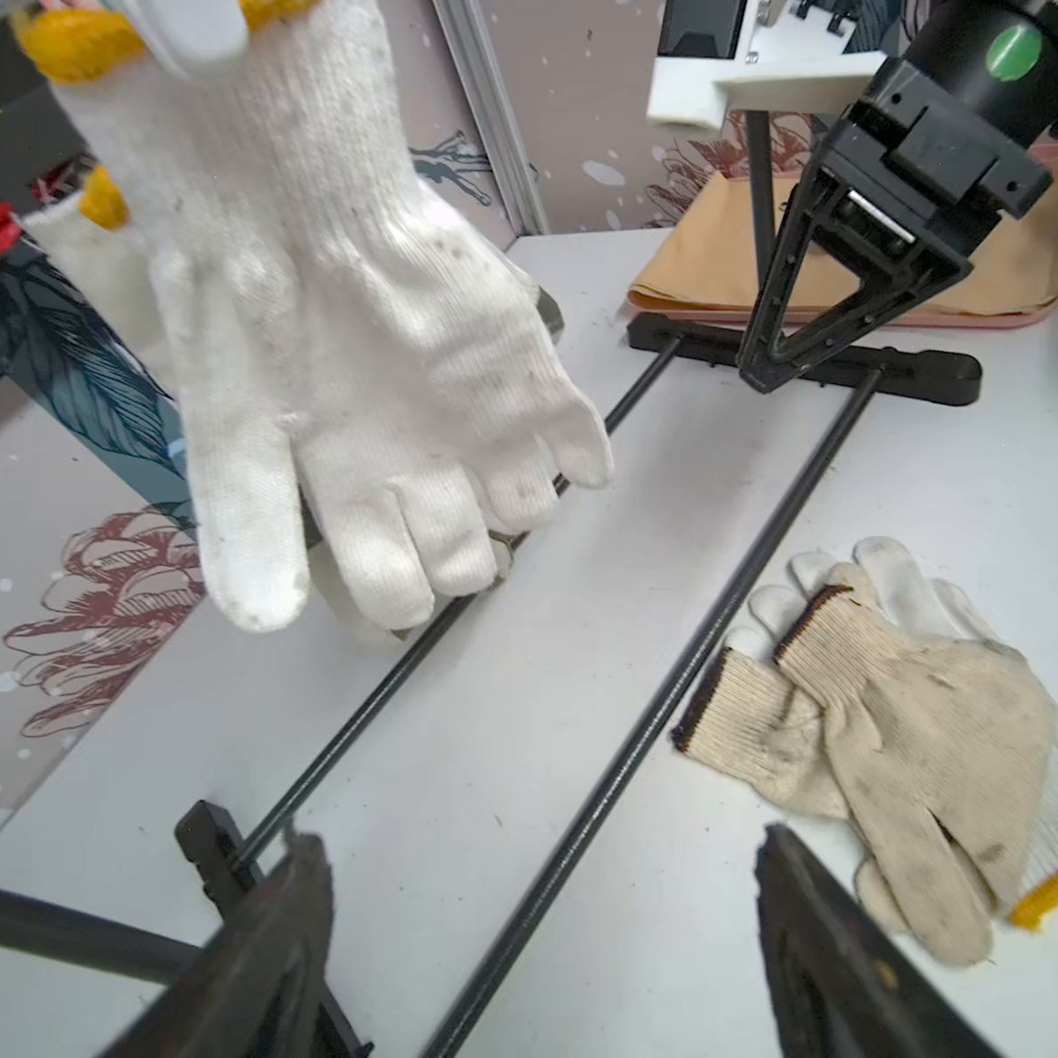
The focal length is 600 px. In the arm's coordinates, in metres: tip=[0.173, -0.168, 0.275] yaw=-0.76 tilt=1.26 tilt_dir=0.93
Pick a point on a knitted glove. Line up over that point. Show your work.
Knitted glove: at (366, 376)
Spot straight below the gripper: (729, 1035)
Gap right in the picture ~ -0.067 m
Gap up in the picture ~ 0.159 m
Picture right, in the arm's axes = (cos(yaw), sin(yaw)) = (cos(-0.76), sin(-0.76)) = (0.725, -0.689)
Picture up, in the arm's axes = (-sin(yaw), cos(yaw)) = (0.689, 0.725)
Move = gap right * picture right + gap up * picture up = -0.067 * (0.725, -0.689) + 0.159 * (0.689, 0.725) = (0.061, 0.161) m
Goal = tip + move = (0.173, -0.168) + (0.061, 0.161) = (0.234, -0.007) m
Length of the move = sqrt(0.061**2 + 0.161**2) = 0.172 m
Already lined up (within 0.02 m)? 0.172 >= 0.02, so no
